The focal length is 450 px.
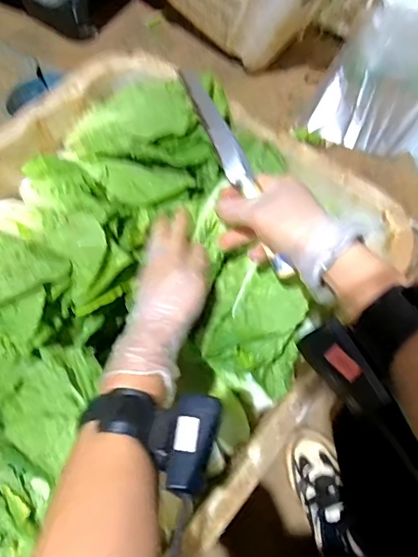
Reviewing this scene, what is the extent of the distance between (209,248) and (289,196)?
12.3cm

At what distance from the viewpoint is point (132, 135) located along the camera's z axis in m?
0.54

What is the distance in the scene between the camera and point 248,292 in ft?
1.50

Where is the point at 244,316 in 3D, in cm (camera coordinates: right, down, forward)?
(3.5, 3.8, 44.8)

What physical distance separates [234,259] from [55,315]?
201 mm

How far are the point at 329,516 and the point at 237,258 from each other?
0.38 m

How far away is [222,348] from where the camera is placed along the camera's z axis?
451 mm

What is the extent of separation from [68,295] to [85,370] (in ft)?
0.27

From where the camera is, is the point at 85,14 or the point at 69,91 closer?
the point at 69,91

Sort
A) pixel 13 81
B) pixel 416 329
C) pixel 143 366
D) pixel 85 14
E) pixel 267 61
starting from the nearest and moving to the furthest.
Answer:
1. pixel 416 329
2. pixel 143 366
3. pixel 13 81
4. pixel 267 61
5. pixel 85 14

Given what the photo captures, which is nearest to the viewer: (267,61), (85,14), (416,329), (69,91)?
(416,329)

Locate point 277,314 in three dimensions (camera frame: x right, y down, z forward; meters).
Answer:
(0.066, 0.034, 0.436)

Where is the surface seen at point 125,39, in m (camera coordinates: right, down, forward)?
(-0.204, -0.590, 1.141)

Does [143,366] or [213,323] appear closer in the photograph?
[143,366]

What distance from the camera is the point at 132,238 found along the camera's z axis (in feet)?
1.76

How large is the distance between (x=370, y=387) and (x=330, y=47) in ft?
3.66

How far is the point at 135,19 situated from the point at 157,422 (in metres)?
1.16

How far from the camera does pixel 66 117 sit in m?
0.59

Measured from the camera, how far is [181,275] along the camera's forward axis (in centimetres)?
40.3

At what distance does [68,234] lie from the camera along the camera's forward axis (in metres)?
0.52

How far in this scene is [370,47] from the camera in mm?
1062

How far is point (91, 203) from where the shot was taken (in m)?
0.51

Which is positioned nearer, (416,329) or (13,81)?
(416,329)
